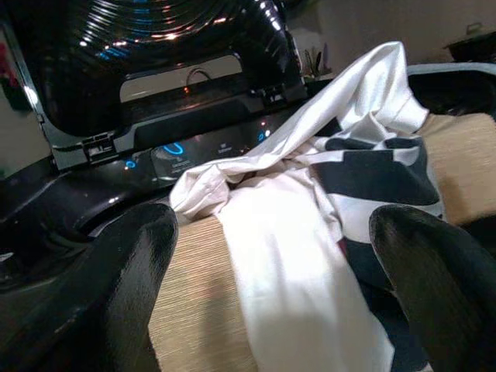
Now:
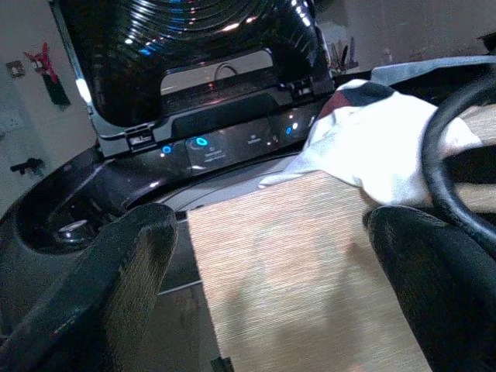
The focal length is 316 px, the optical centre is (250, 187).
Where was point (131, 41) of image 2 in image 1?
[86, 44]
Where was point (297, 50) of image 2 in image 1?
[268, 55]
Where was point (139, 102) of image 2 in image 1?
[98, 110]
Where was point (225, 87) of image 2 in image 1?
[194, 94]
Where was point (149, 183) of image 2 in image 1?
[108, 198]
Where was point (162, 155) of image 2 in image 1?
[124, 166]
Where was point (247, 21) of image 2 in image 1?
[214, 23]
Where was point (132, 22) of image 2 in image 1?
[89, 23]
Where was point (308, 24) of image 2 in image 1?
[279, 28]
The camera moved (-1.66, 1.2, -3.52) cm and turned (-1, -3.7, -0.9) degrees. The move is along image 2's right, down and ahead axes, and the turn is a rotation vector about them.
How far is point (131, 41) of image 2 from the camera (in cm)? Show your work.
Match in image 1: (86, 44)
Lens distortion: small
Corrected for the turn = (86, 44) rotated by (1, 3.7, 0.9) degrees = (112, 39)
Shift in x = 112 - 131 = -19 px
Pixels from centre = 112 - 250 = -138 px
Depth = (focal length * move right - pixels from centre * move ahead) / shift = (316 * (-1.66) - (-138) * (-3.52)) / (-19) = (-524.56 - 485.76) / (-19) = -1010.32 / (-19) = 53.2 cm
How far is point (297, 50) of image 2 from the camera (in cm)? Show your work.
Match in image 1: (268, 55)
Lens distortion: small
Corrected for the turn = (268, 55) rotated by (1, 3.7, 0.9) degrees = (291, 48)
Shift in x = 291 - 297 = -6 px, too small to triangulate
Estimated depth ~ 61.4 cm
